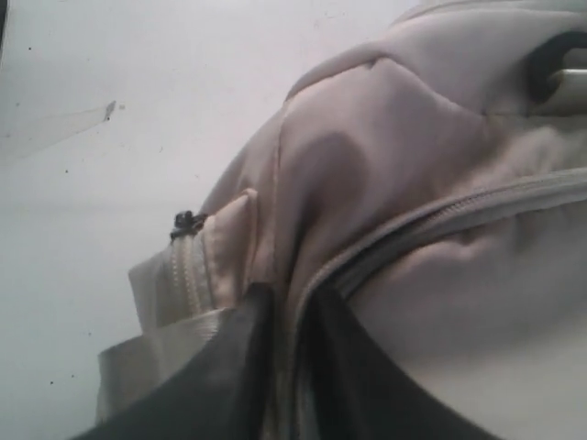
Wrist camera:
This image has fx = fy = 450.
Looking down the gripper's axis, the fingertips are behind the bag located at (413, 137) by 32 mm.
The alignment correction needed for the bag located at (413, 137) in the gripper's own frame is 37 mm right and 42 mm up.
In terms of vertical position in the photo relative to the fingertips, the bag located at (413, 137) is further up.
